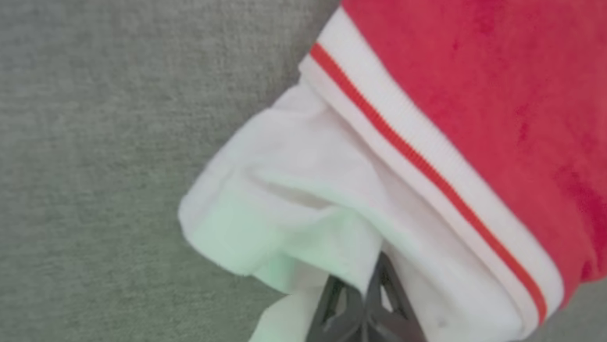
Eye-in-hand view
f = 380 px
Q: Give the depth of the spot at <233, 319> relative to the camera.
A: 11.8 centimetres
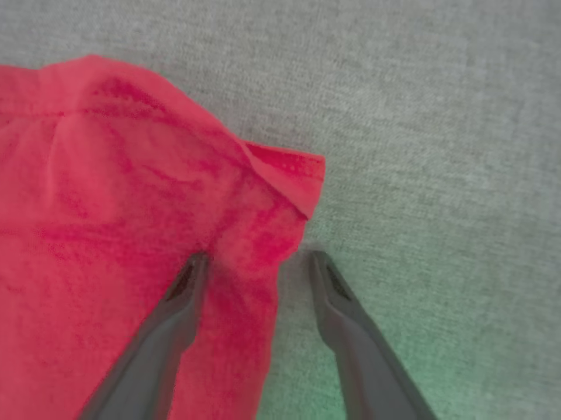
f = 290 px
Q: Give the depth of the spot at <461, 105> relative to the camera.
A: 10.2 centimetres
